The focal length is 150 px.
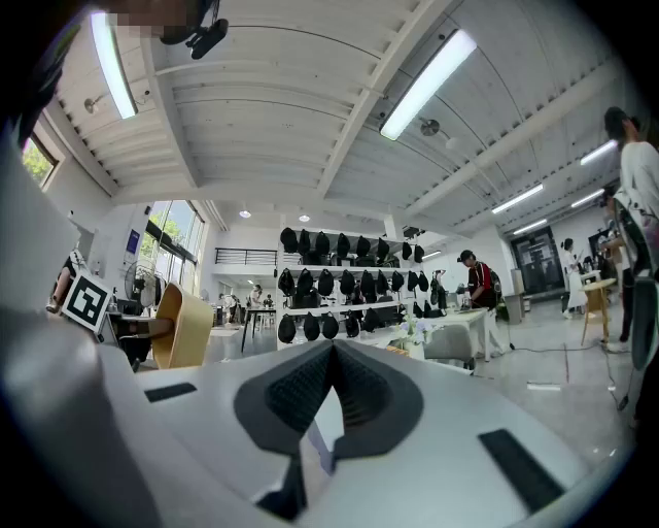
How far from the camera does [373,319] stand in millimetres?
1511

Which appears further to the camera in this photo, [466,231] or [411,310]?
[466,231]

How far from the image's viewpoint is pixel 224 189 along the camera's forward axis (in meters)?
1.839

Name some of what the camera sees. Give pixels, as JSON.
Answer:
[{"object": "container", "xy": [183, 327]}]

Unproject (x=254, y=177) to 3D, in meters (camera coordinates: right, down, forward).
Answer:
(-1.143, -1.282, 1.977)

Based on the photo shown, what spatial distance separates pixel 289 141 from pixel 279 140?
0.122 m

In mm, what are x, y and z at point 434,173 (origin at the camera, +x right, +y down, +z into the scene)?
(1629, -1465, 2027)

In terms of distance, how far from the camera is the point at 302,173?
2.055 meters

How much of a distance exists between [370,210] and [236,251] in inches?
243.37

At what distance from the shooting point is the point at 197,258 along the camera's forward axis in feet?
16.438

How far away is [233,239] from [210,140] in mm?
5965

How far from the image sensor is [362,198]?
2677mm

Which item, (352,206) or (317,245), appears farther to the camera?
(352,206)

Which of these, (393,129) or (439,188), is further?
(439,188)

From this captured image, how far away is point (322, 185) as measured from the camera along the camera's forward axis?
7.010 feet

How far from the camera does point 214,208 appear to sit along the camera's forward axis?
4.859 m

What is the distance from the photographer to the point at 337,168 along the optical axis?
5.865ft

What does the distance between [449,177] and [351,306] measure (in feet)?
8.502
